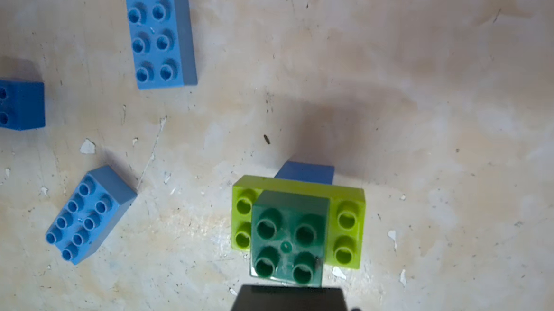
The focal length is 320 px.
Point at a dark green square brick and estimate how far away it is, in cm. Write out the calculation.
Location: (290, 217)
Endpoints: (250, 235), (324, 241)
Apparent size = √((324 − 250)² + (241 − 235)²) = 74 px
Actual size ≈ 3.1 cm
Distance from the camera = focal length × actual size / apparent size = 320 × 3.1 / 74 = 13.4 cm
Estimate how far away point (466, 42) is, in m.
0.179
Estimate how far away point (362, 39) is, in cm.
18.9
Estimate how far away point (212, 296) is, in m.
0.237
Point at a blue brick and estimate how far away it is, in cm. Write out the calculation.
Location: (101, 199)
Endpoints: (60, 252), (118, 176)
Apparent size = √((118 − 60)² + (252 − 176)²) = 96 px
Actual size ≈ 6.5 cm
Distance from the camera = focal length × actual size / apparent size = 320 × 6.5 / 96 = 21.7 cm
